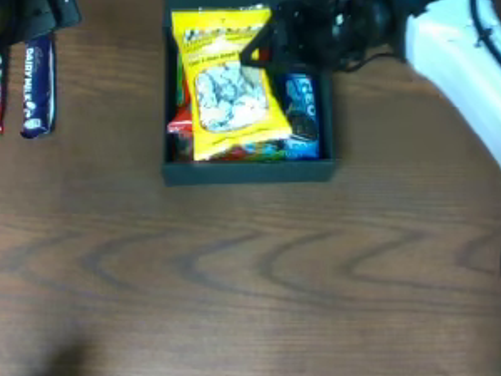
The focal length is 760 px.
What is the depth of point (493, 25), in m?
0.571
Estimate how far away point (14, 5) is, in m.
0.617
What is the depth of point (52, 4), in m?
0.667
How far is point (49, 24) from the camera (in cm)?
65.0
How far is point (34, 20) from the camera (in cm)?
64.8
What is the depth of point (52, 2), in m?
0.667
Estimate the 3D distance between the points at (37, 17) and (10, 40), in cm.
3.0
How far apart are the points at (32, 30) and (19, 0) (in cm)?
2.7
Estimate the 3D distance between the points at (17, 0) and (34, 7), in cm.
1.7
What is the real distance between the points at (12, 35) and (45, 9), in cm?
3.7
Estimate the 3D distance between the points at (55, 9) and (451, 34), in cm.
33.7
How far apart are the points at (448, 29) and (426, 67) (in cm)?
4.4
